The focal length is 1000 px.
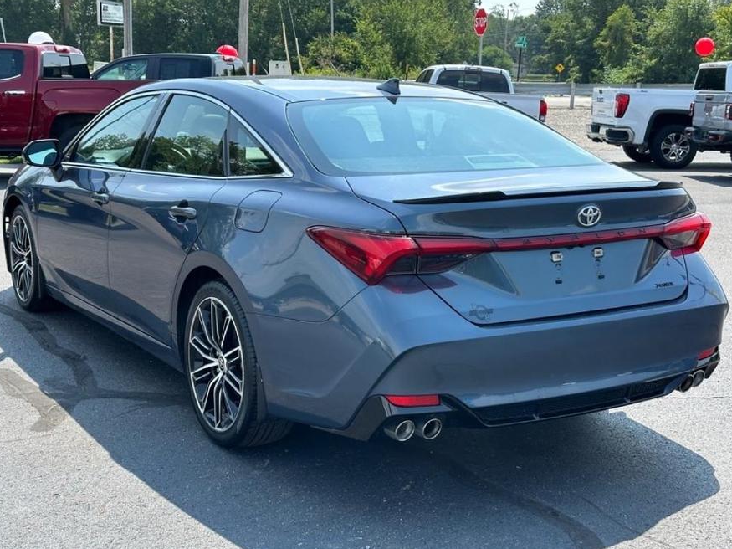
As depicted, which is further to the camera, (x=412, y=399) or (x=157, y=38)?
(x=157, y=38)

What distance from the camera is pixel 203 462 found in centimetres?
429

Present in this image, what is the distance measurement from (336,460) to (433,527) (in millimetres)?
772

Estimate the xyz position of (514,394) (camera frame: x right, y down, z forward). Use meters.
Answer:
(0.53, 0.43, 3.59)

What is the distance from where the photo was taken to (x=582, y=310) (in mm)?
3700

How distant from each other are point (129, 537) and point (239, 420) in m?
0.75

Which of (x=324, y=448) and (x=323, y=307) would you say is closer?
(x=323, y=307)

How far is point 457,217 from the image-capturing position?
3.54 meters

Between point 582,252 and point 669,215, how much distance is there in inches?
19.7

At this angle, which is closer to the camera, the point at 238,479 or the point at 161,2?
the point at 238,479

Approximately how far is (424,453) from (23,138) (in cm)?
1261

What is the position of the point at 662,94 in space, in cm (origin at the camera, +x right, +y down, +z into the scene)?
(525, -317, 1760)

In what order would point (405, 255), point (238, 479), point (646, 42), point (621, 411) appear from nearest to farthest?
point (405, 255), point (238, 479), point (621, 411), point (646, 42)

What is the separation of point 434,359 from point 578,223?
79 centimetres

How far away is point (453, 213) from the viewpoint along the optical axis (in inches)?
139

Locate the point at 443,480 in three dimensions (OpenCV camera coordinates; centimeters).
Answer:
(32, 85, 409)

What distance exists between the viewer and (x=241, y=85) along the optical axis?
189 inches

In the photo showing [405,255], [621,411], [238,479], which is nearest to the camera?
[405,255]

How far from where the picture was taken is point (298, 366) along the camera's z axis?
12.4ft

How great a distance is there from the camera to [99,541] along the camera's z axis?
357 cm

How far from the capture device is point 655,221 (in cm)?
393

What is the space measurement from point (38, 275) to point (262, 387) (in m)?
3.05

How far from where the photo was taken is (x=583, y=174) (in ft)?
13.6
